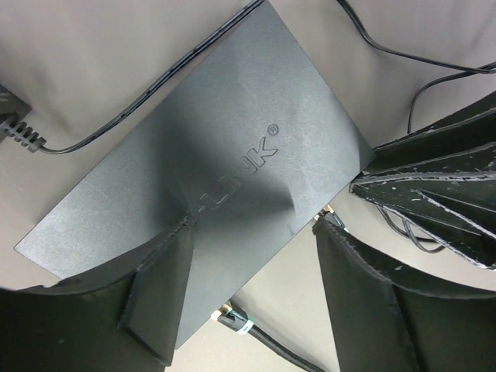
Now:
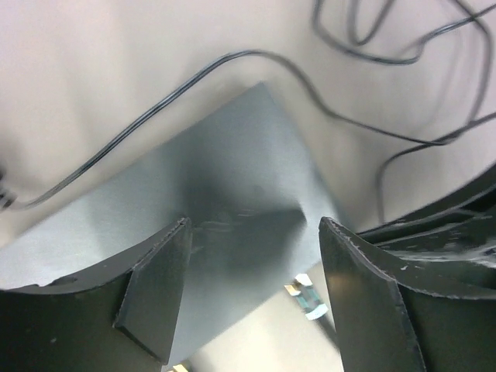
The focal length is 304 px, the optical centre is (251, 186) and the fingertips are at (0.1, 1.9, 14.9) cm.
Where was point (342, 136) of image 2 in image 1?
[381, 63]
